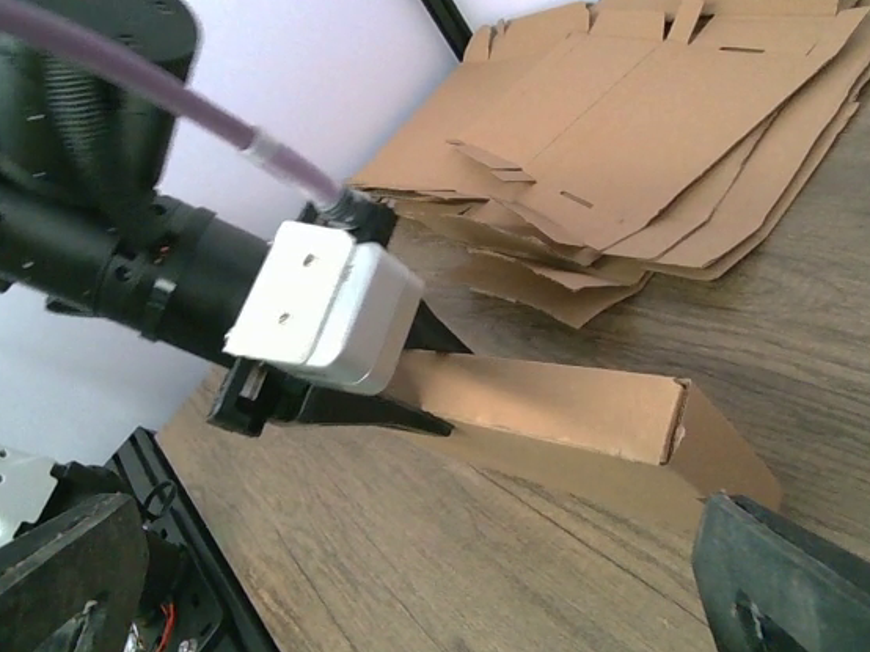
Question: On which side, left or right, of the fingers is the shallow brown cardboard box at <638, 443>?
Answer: right

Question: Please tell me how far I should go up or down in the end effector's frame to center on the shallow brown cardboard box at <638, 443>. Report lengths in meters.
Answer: down by 0.058 m

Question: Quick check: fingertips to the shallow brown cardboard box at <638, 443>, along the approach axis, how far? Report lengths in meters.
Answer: 0.098 m

